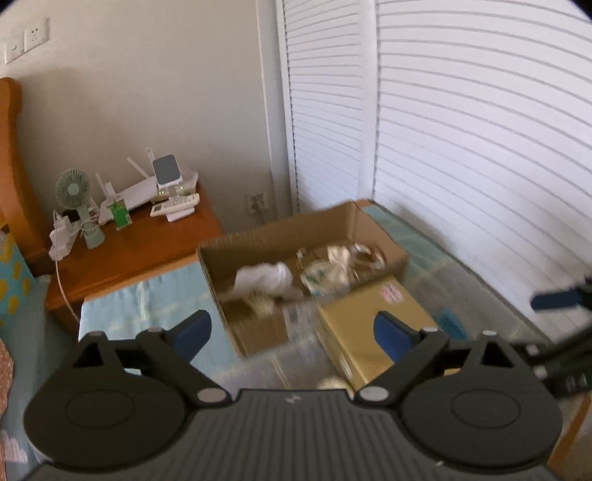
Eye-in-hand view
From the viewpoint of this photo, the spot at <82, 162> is 644 mm away.
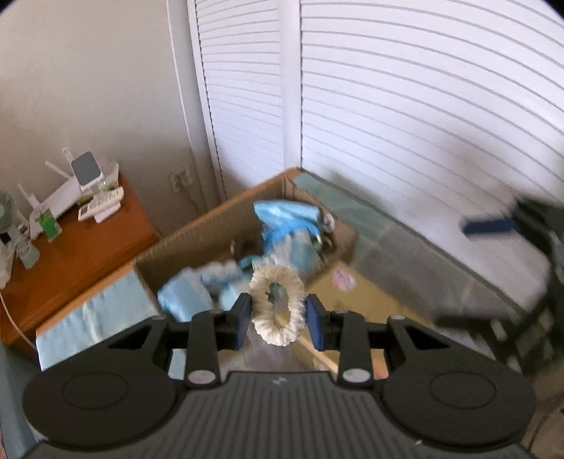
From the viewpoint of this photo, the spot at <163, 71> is 641 mm away.
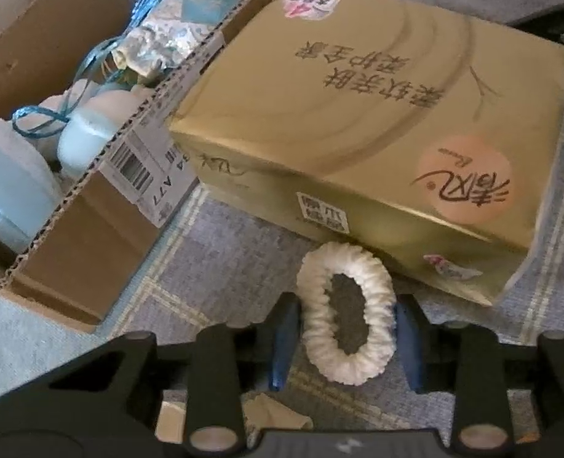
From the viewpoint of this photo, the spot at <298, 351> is 174 mm away.
